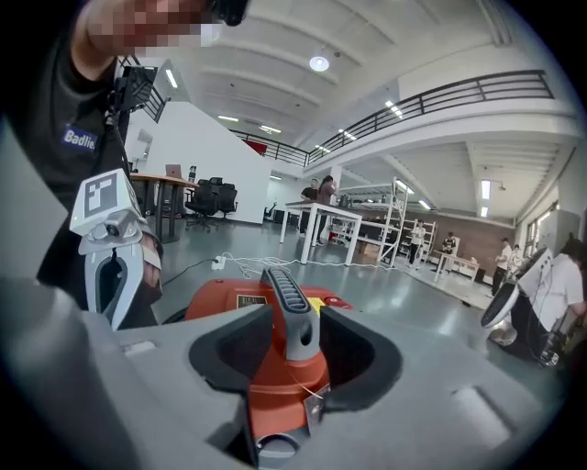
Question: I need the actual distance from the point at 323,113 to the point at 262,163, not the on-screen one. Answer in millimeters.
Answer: 3436 millimeters.

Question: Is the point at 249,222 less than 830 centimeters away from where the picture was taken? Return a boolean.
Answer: True

